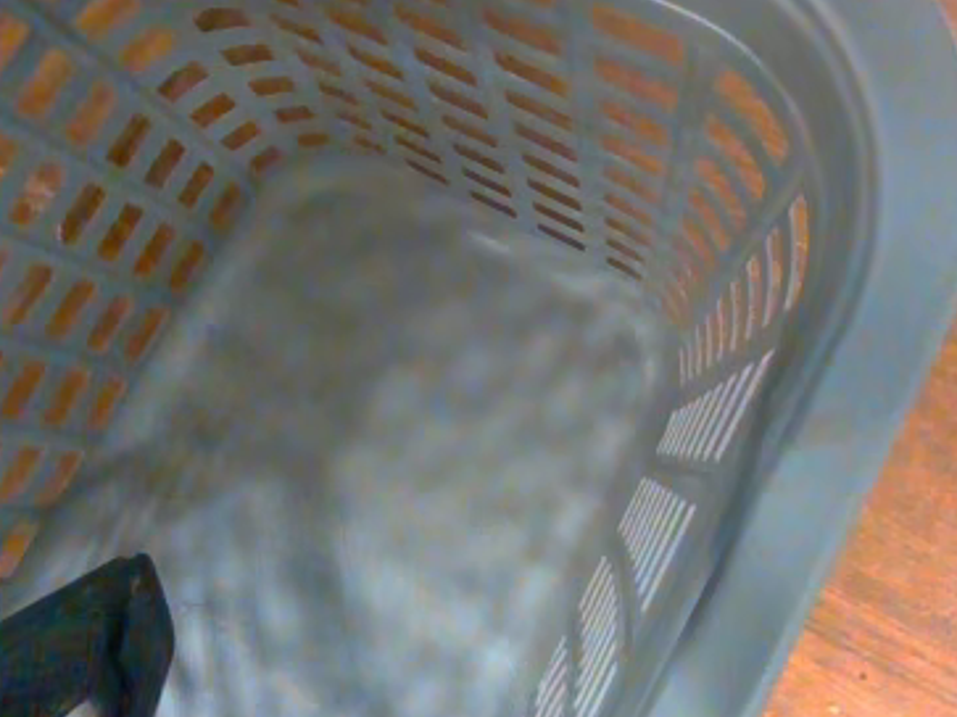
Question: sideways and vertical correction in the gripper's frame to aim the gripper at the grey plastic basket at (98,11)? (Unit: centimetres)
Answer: It's 17.4 centimetres left and 3.0 centimetres up.

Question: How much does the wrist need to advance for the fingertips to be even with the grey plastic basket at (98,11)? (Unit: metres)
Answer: About 0.239 metres, forward only.

